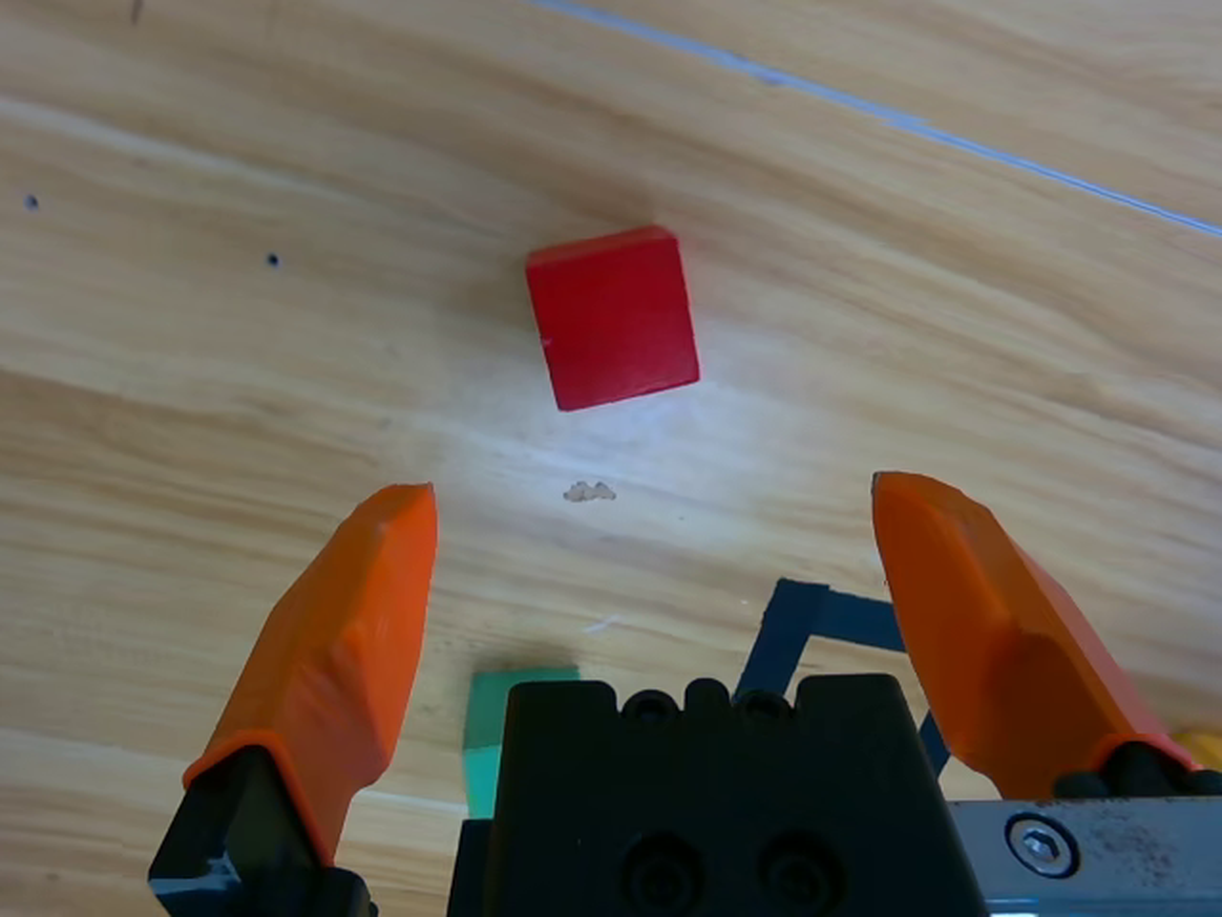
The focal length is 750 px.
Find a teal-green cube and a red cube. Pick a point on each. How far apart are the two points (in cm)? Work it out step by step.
Teal-green cube: at (489, 719), depth ≈ 26.0 cm
Red cube: at (611, 316), depth ≈ 19.8 cm
Gap in the image plane ≈ 13.4 cm
Depth gap = 26.0 − 19.8 = 6.2 cm
Straight-line distance = √(gap in the image plane² + depth gap²) = √(13.4² + 6.2²) = 14.8 cm
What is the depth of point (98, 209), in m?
0.21
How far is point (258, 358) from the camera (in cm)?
23.3
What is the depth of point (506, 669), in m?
0.28
